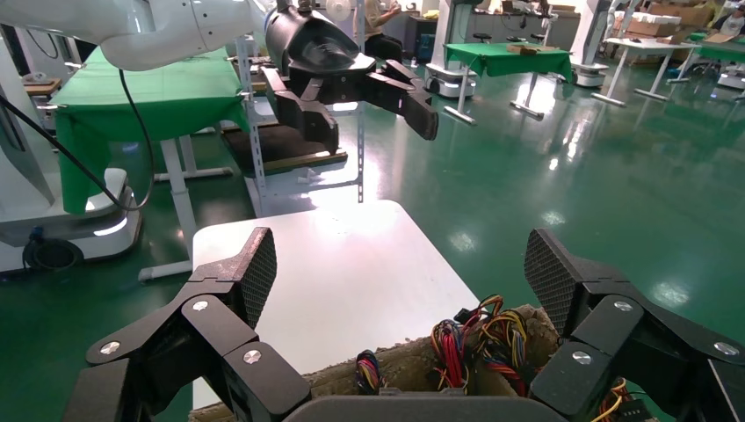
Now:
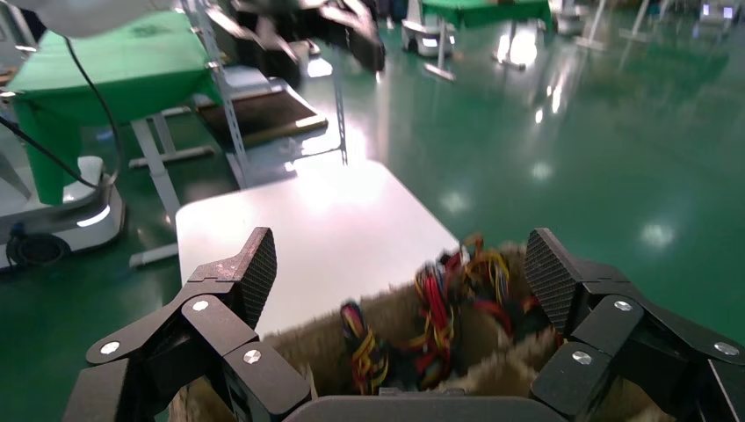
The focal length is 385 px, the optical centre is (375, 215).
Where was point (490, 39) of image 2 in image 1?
[510, 85]
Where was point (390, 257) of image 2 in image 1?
[401, 298]
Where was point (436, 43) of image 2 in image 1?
[457, 86]
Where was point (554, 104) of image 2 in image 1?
[570, 153]
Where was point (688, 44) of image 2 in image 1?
[706, 105]
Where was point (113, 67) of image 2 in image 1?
[151, 88]
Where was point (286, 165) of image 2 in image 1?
[303, 195]
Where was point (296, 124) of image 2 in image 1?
[316, 155]
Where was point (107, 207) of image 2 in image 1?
[124, 219]
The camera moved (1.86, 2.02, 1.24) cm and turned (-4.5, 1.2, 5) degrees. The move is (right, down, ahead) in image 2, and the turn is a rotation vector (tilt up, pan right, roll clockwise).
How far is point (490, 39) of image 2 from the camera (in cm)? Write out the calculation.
Same point in image 1: (510, 85)
Lens distortion: small
Without the rotation = (510, 85) rotated by (4.5, -1.2, -5) degrees = (492, 40)
Disparity in x = 492 - 490 = 2 px, too small to triangulate
Estimated depth ~ 428.8 cm
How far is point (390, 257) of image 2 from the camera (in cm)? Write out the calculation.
Same point in image 1: (401, 298)
Lens distortion: small
Without the rotation = (401, 298) rotated by (4.5, -1.2, -5) degrees = (398, 265)
Disparity in x = 398 - 390 = 8 px, too small to triangulate
Estimated depth ~ 83.0 cm
